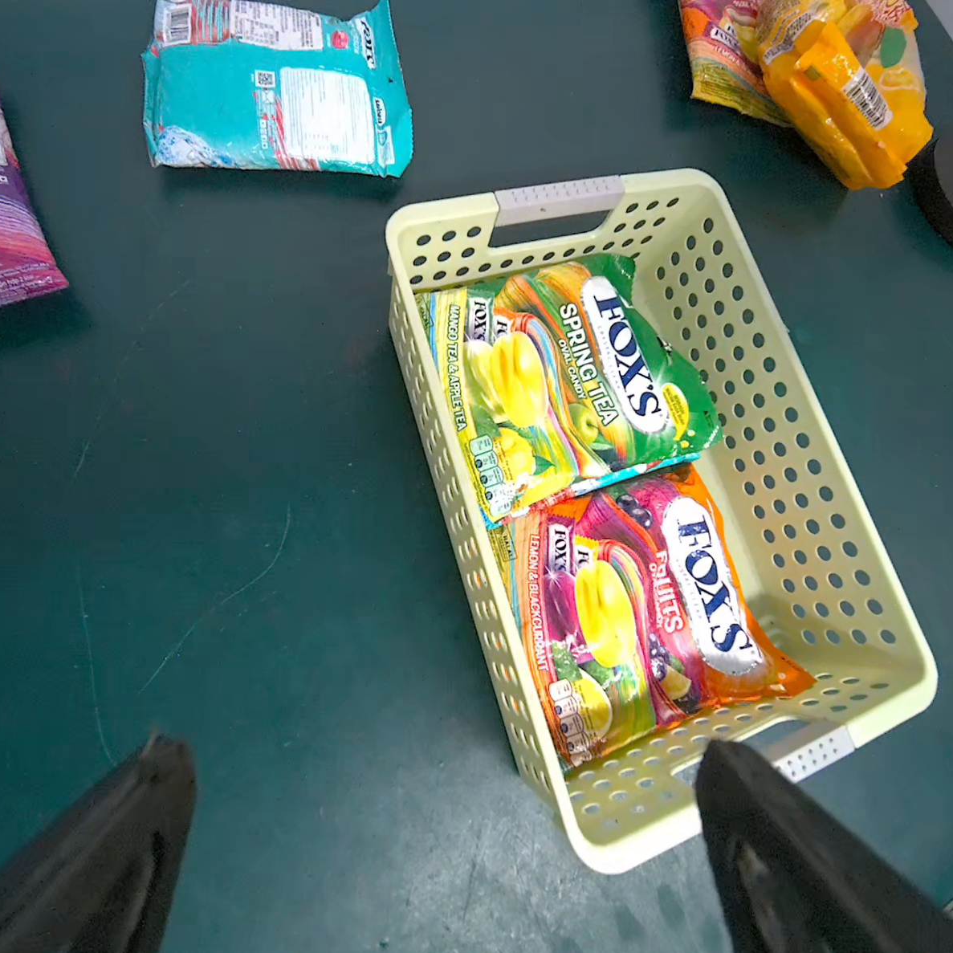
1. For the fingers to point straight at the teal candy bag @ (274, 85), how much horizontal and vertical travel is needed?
10.9 cm to the left, 13.6 cm up
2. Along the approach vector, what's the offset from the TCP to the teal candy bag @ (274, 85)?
34.9 cm
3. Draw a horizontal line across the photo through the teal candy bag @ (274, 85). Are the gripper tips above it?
no
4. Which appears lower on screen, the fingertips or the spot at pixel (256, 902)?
the spot at pixel (256, 902)
